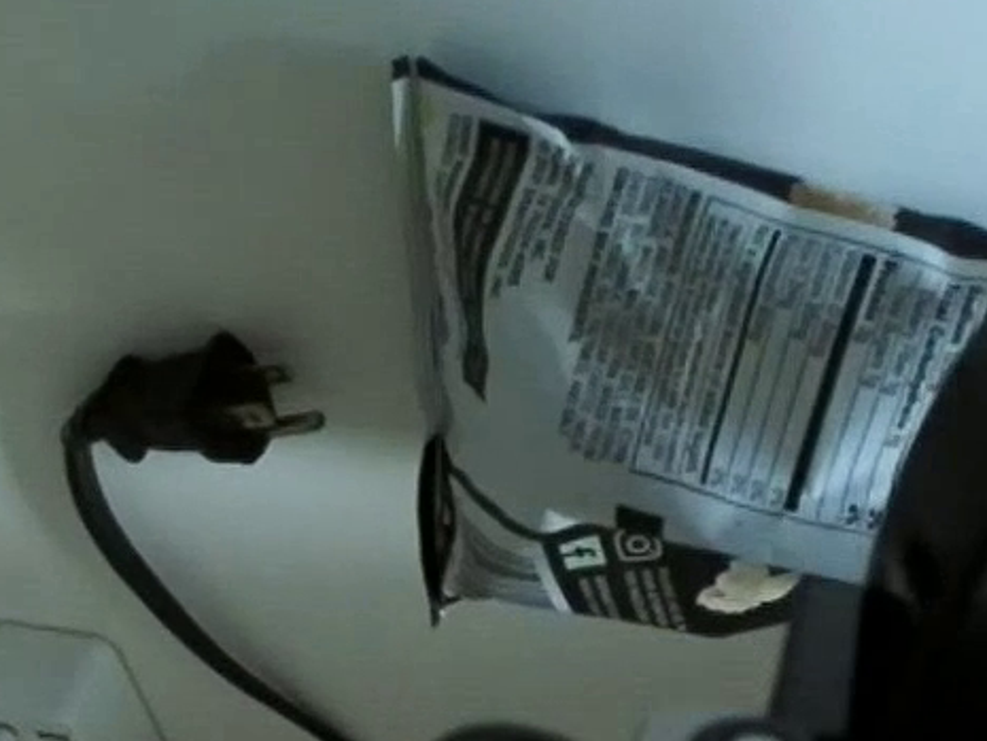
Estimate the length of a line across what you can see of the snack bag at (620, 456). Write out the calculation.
Physical size ≈ 9.7 cm
Edge pixels: (573, 615), (706, 169)
Apparent size = √((706 − 573)² + (615 − 169)²) = 465 px
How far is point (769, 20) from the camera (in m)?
0.270
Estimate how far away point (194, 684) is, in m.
0.514
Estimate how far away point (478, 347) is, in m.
0.312
